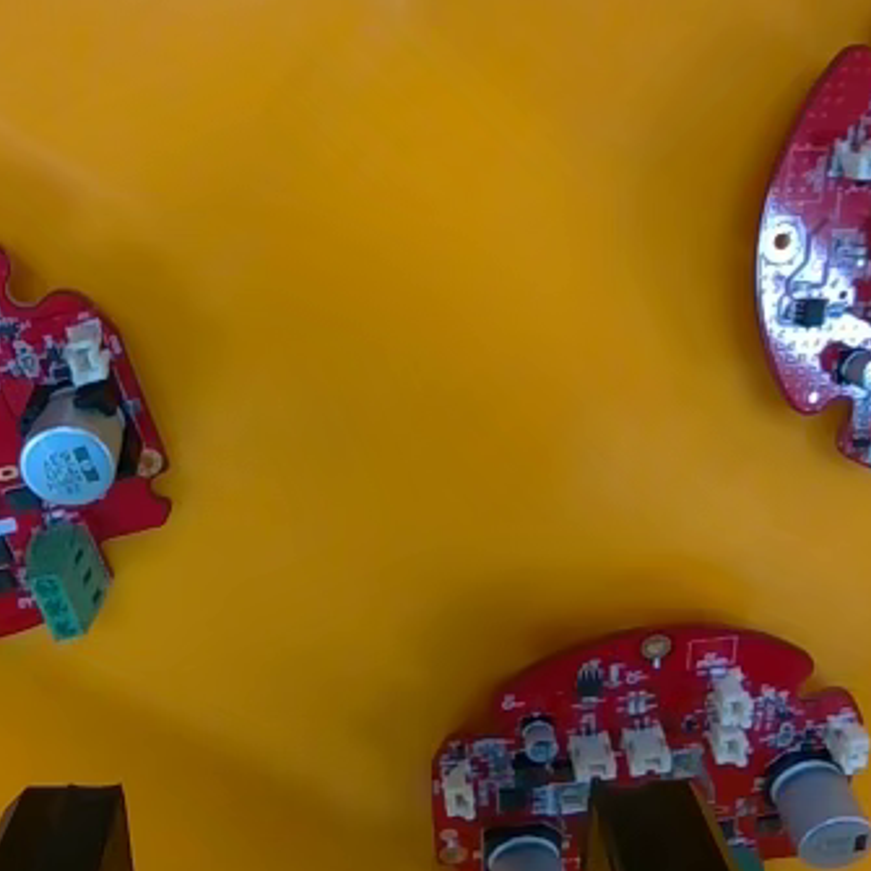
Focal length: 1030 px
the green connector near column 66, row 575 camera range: 18.6 centimeters
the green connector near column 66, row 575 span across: 1.4 centimeters
